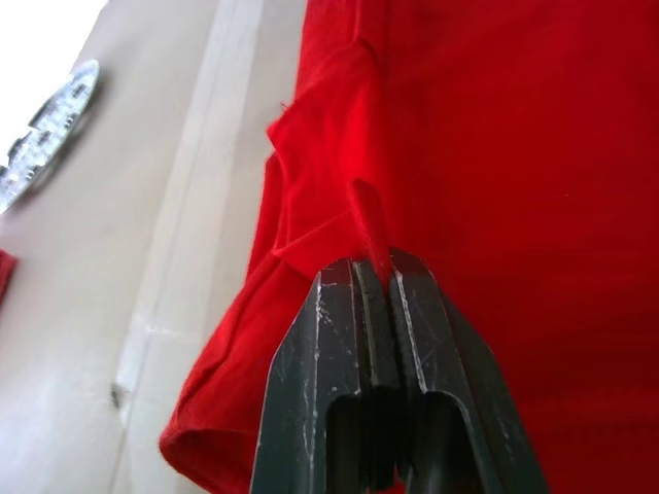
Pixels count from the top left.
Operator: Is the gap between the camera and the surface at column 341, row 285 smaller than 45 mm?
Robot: nope
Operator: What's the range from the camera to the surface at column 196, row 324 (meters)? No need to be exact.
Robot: 0.17 m
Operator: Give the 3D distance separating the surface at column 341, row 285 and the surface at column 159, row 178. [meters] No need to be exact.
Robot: 0.22 m
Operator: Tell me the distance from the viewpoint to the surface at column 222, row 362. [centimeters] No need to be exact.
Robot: 10 cm
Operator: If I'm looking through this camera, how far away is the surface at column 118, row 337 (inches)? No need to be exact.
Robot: 8 in
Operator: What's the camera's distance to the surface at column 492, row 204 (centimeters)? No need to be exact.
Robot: 12 cm
